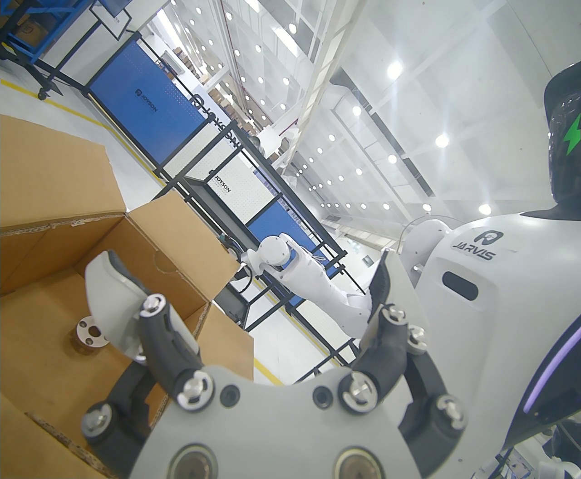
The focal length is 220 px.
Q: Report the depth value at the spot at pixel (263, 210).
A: 2.99 m
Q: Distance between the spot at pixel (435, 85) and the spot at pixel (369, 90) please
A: 1.43 m
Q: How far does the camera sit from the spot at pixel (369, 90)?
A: 4.88 m
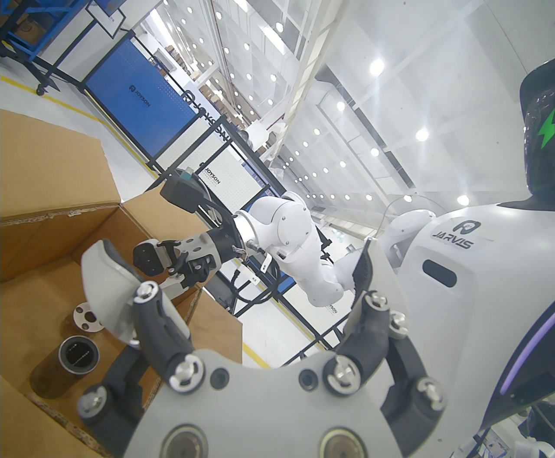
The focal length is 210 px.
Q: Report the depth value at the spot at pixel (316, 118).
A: 6.30 m
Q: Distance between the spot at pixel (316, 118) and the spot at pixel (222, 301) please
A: 6.67 m
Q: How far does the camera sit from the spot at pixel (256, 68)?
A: 5.89 m
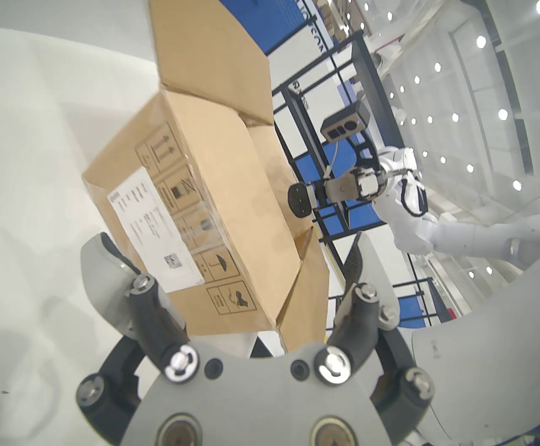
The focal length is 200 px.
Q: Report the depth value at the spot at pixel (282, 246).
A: 0.25 m
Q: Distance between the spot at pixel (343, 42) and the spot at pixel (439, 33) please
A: 6.56 m
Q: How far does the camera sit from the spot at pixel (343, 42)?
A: 0.74 m
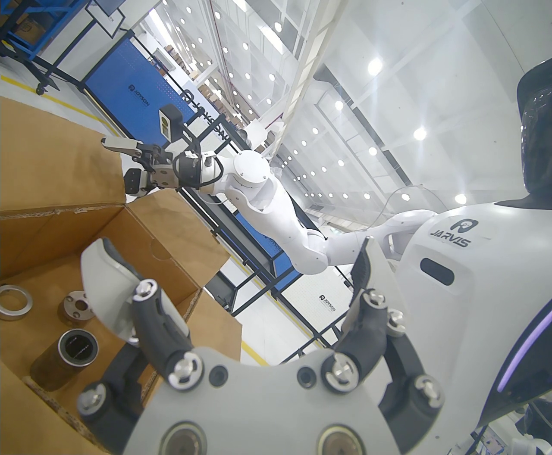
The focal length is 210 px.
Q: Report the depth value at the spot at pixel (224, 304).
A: 1.20 m
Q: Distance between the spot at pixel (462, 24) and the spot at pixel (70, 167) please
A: 5.17 m
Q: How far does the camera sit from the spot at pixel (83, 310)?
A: 0.32 m
